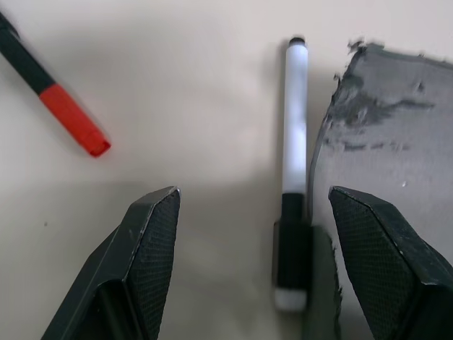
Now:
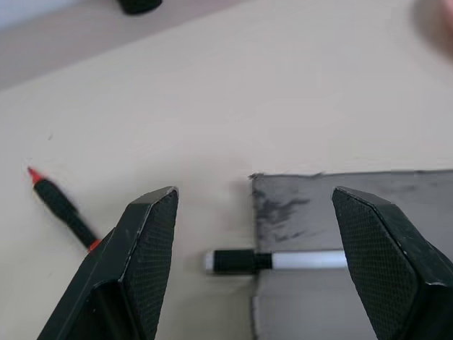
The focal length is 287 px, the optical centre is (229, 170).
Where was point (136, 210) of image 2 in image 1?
on the gripper
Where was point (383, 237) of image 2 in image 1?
on the gripper
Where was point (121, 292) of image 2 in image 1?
on the gripper
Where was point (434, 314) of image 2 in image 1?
on the gripper
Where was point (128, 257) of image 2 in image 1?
on the gripper
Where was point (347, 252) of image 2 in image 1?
on the gripper
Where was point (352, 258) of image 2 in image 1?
on the gripper
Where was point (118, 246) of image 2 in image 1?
on the gripper
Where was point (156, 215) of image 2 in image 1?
on the gripper
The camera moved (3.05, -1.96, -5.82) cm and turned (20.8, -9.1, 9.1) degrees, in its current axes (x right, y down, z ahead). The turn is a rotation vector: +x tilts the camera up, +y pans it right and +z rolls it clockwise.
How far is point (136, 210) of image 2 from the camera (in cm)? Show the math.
Same point in image 1: it moves with the camera, so can't triangulate
Estimated depth ≈ 7.6 cm
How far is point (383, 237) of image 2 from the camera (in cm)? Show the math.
Same point in image 1: it moves with the camera, so can't triangulate
Estimated depth ≈ 7.1 cm
